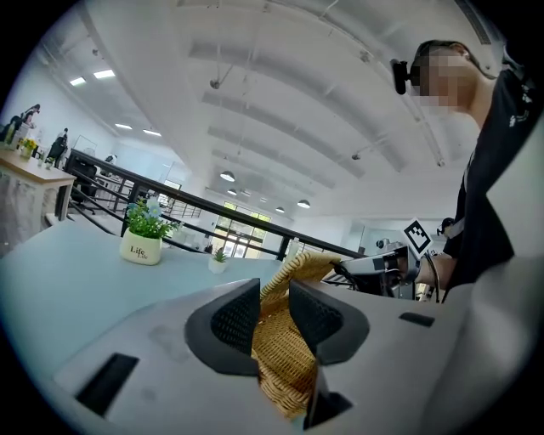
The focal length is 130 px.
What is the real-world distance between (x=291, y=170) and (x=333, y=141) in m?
1.98

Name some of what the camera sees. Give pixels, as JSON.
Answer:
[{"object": "wicker wall", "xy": [285, 366]}]

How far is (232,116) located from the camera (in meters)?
3.02

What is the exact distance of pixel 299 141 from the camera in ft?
11.18

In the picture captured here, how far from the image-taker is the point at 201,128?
333.7 cm

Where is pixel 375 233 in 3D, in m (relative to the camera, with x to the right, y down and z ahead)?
(3.878, 0.620, 4.162)

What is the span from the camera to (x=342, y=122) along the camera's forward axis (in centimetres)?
228.3

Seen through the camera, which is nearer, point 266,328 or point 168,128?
point 266,328

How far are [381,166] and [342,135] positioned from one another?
1.40 m

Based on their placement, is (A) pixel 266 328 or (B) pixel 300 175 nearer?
(A) pixel 266 328

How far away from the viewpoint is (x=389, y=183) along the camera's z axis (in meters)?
3.07

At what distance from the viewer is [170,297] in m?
0.21

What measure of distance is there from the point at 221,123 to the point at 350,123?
141.66 inches

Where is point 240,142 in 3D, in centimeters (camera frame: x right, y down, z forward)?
(-114.4, -260.7, 403.3)

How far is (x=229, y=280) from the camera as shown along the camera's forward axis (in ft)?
1.31

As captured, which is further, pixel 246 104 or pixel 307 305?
pixel 246 104

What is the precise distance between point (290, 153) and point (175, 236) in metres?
6.35

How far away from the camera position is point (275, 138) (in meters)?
3.53
